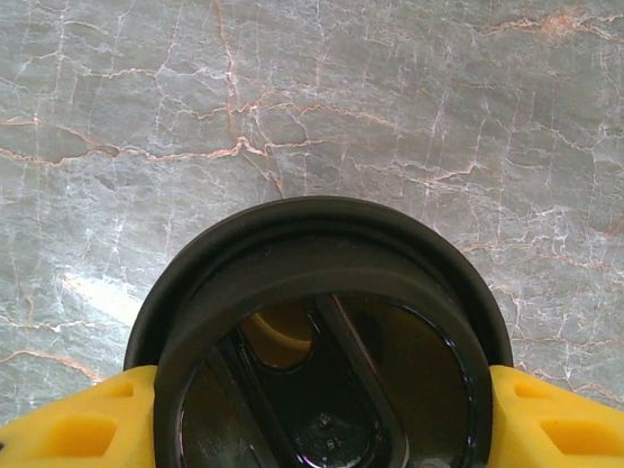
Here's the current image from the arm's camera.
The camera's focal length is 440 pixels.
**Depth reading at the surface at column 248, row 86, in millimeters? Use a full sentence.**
The surface at column 248, row 86 lies at roughly 193 mm from the camera.

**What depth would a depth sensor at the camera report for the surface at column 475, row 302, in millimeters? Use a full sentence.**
Looking through the camera, the surface at column 475, row 302 is about 100 mm away.

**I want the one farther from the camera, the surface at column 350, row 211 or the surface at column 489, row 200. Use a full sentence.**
Seen from the camera, of the surface at column 350, row 211 and the surface at column 489, row 200 the further one is the surface at column 489, row 200.

